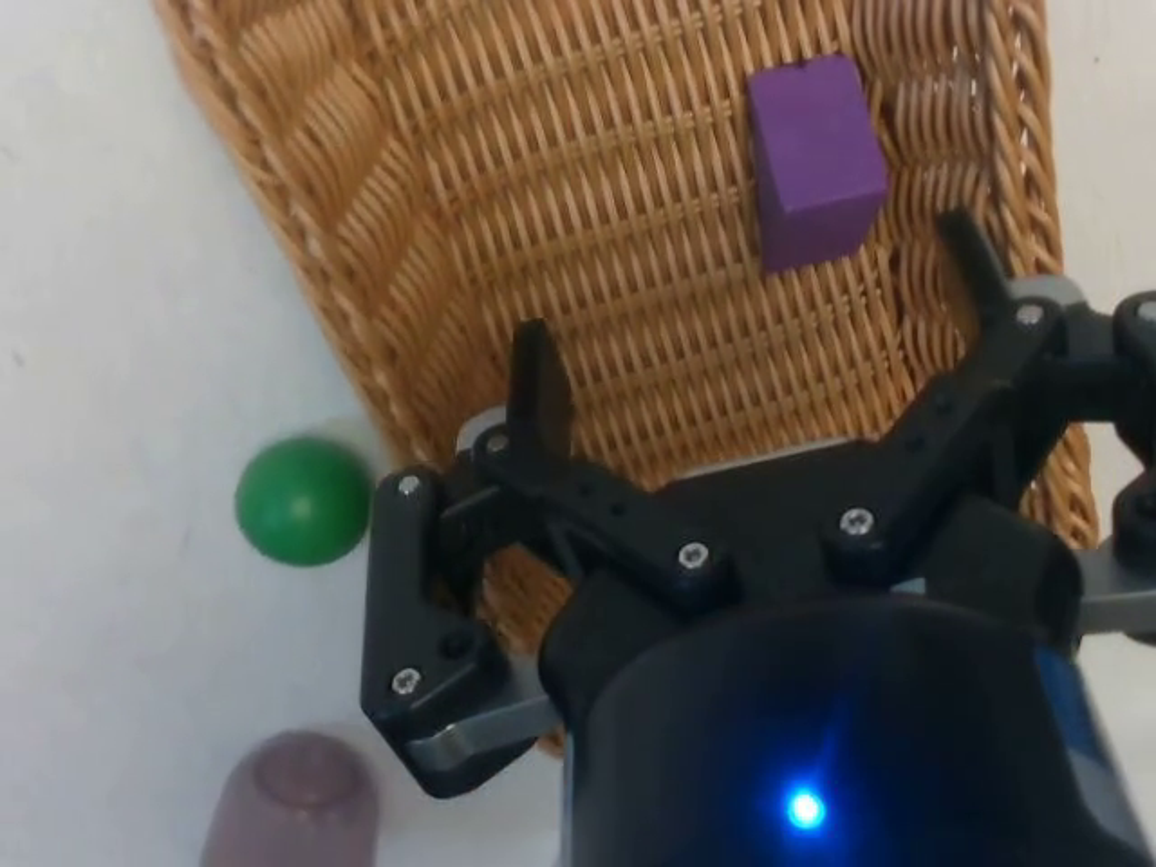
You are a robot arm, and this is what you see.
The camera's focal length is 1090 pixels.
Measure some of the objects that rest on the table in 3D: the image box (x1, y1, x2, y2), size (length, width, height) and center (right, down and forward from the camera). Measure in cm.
1. green ball: [235, 437, 372, 567]; [4.1, 3.2, 4.1]; [-9.0, 1.8, 36.8] cm

